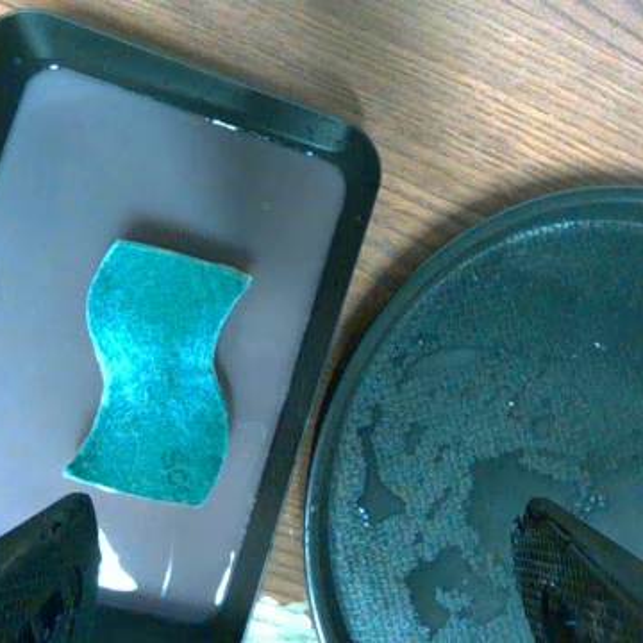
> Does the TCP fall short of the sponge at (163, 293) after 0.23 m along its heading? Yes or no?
no
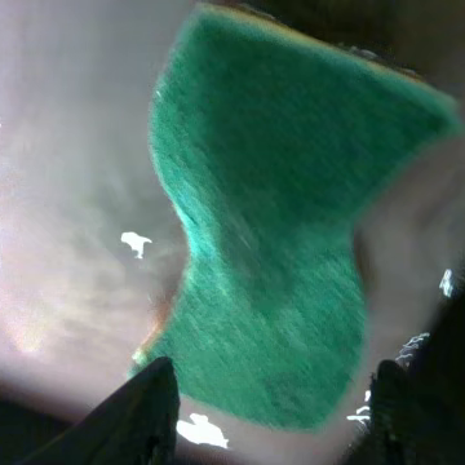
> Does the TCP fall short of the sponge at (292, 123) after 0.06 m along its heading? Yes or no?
no
